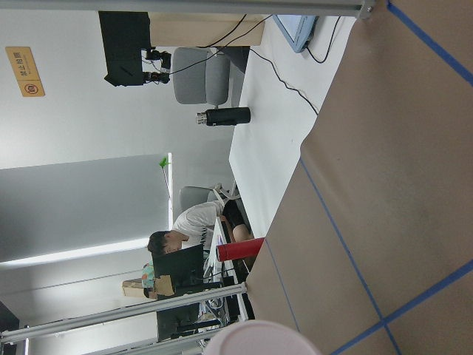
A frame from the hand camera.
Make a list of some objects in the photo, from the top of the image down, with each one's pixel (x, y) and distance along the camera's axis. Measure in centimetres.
- black monitor: [125, 35], 110.2 cm
- yellow sign: [21, 59], 237.3 cm
- black bottle: [222, 116], 140.9 cm
- red cylinder: [233, 251], 131.3 cm

